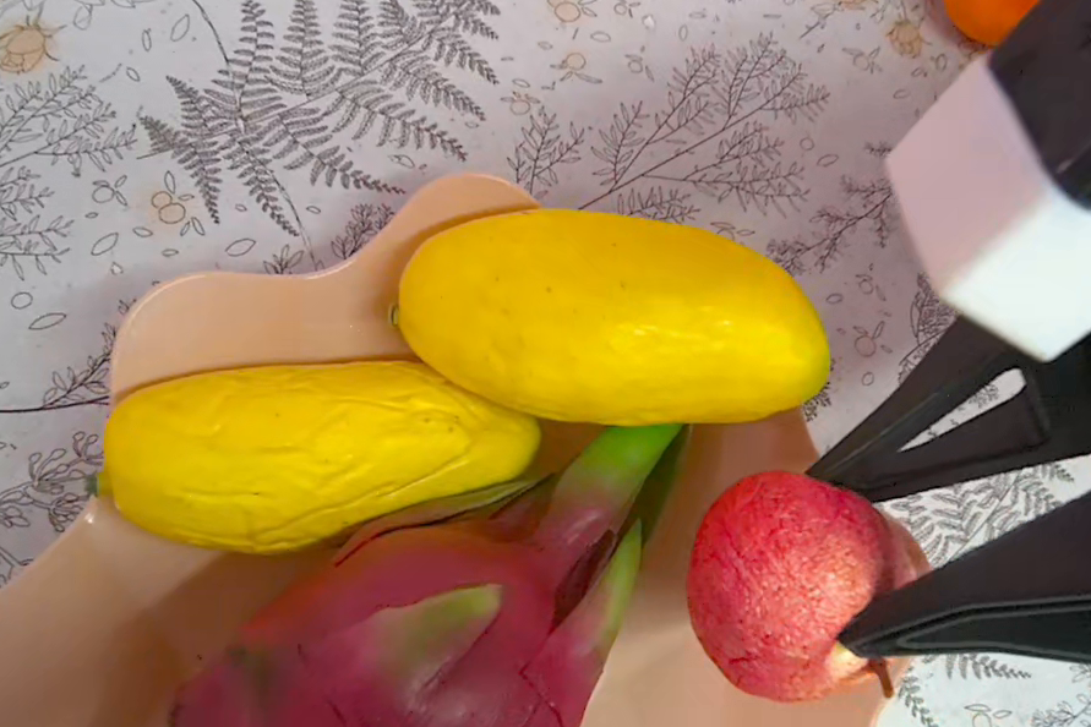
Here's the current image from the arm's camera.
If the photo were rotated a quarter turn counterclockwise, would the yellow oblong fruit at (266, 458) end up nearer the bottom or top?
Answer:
bottom
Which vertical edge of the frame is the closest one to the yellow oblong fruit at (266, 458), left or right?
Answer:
left
